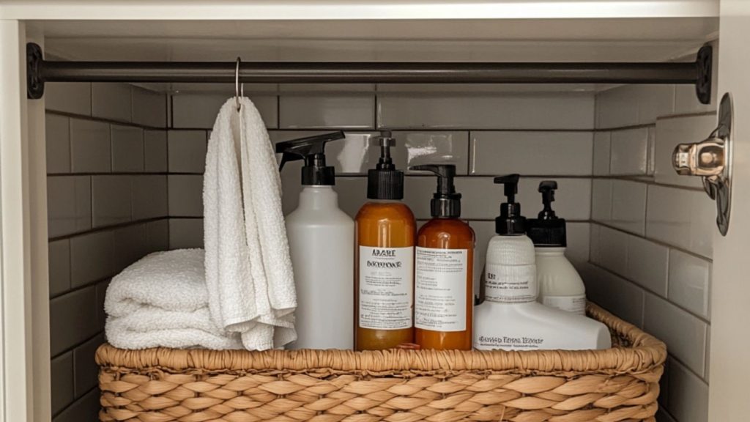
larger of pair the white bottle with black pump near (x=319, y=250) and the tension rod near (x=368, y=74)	tension rod
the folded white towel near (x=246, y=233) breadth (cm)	7.4
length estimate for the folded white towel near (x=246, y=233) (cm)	23.4
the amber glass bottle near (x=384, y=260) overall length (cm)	21.2
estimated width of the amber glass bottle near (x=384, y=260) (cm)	5.8
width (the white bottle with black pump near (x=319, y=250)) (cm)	6.1
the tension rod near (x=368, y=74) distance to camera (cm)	108.1
